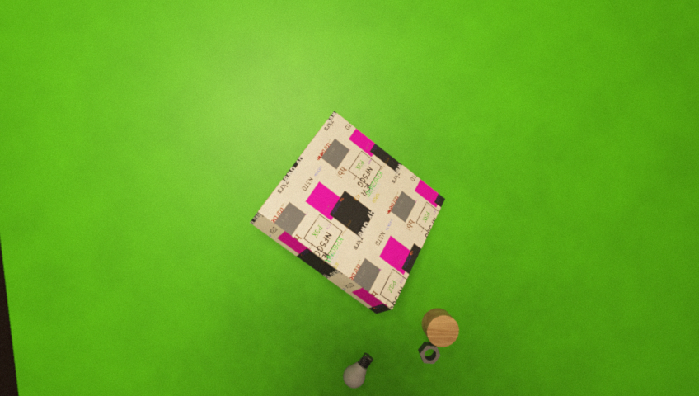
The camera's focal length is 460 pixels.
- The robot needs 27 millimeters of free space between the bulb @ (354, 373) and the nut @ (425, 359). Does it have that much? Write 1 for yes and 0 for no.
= 1
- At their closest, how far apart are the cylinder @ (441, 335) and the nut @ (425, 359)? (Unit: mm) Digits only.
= 5
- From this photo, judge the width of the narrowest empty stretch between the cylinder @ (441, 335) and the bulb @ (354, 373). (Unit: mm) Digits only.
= 60
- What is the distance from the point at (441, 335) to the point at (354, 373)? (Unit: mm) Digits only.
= 96
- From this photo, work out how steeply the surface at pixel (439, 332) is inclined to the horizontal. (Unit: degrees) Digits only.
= 0
